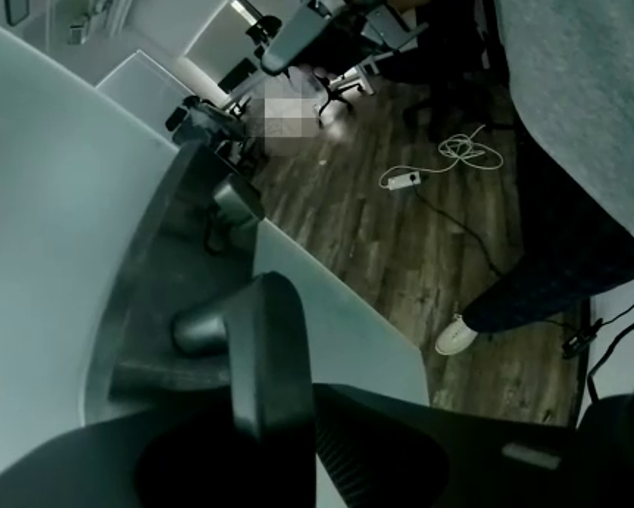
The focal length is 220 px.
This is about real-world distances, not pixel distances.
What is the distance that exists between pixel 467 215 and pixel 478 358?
0.668 meters

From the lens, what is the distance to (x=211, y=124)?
7.558 ft

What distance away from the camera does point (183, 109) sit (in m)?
2.155

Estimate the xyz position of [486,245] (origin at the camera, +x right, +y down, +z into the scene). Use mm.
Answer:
(776, -55, 912)

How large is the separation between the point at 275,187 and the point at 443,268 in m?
1.682

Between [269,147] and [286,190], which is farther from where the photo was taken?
[269,147]

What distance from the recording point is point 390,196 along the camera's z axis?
133.5 centimetres

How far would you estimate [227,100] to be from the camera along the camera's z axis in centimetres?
267.0

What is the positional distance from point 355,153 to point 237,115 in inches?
73.45

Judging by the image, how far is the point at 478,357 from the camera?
2.398 ft

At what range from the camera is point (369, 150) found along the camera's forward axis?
163.4 cm

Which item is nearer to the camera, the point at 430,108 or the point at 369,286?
the point at 369,286

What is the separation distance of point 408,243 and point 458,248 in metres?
0.248

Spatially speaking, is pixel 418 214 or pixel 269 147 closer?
pixel 418 214

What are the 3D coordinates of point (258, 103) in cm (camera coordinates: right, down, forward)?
(-68.6, -190.7, 248.0)

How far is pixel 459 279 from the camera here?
3.009 feet

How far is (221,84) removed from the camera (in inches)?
106.37

